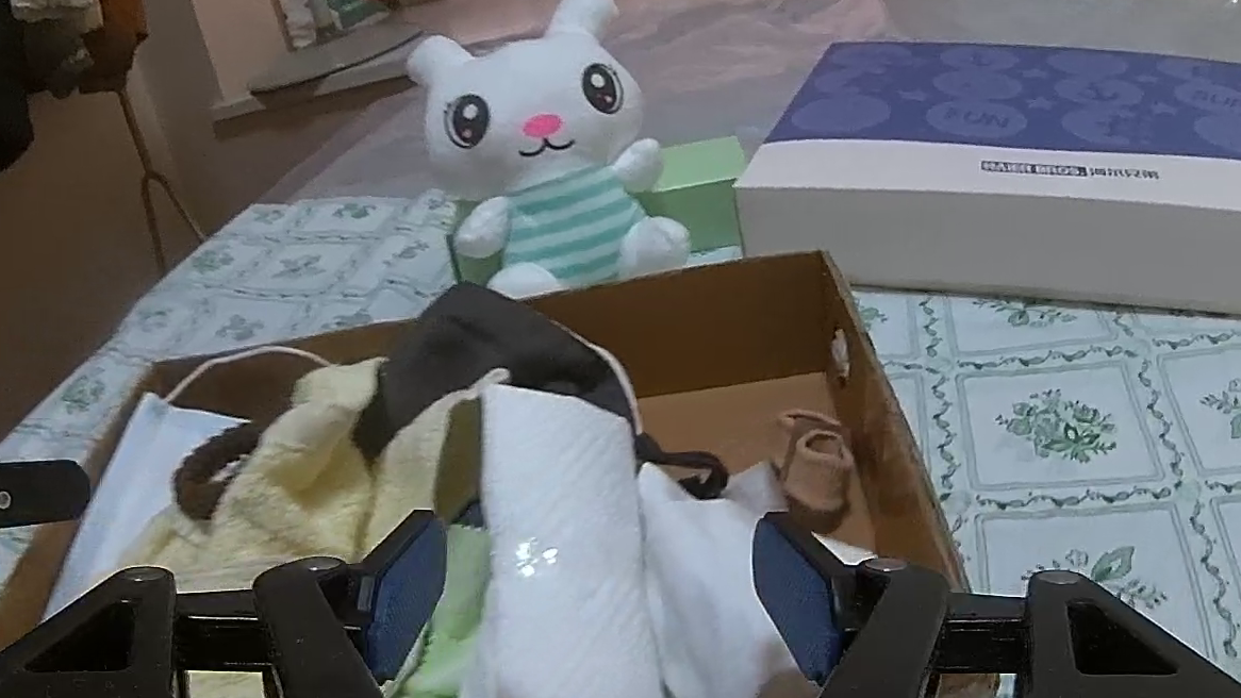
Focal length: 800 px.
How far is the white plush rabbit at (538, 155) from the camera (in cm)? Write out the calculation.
Actual size ≈ 11.7 cm
Endpoints: (440, 187), (642, 122)
Size in the image = sqrt((642 - 440)^2 + (187 - 122)^2) = 212 px
Distance from the camera = focal length * actual size / size in the image = 800 * 11.7 / 212 = 44.2 cm
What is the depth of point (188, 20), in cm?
139.6
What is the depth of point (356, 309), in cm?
50.9
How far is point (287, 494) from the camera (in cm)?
25.3
